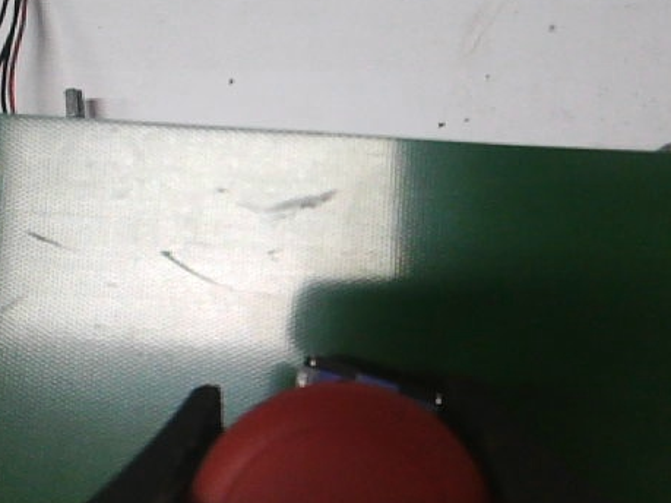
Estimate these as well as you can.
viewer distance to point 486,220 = 6.3 inches
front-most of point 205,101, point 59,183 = point 59,183
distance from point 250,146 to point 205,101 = 3.3 inches
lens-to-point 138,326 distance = 6.5 inches
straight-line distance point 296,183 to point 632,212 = 3.0 inches
